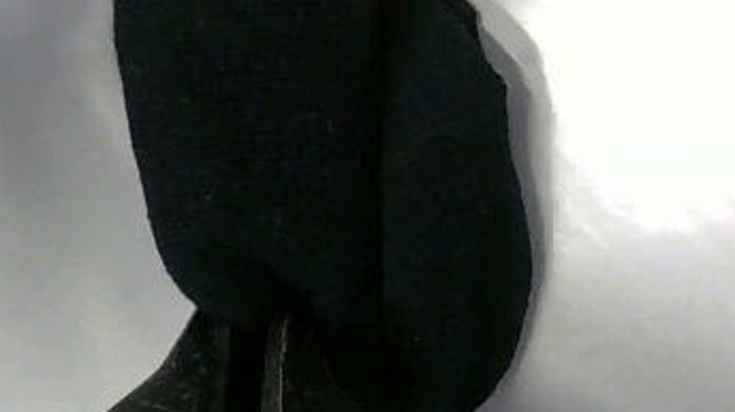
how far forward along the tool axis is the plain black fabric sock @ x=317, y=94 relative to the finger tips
About 0.008 m, forward only.
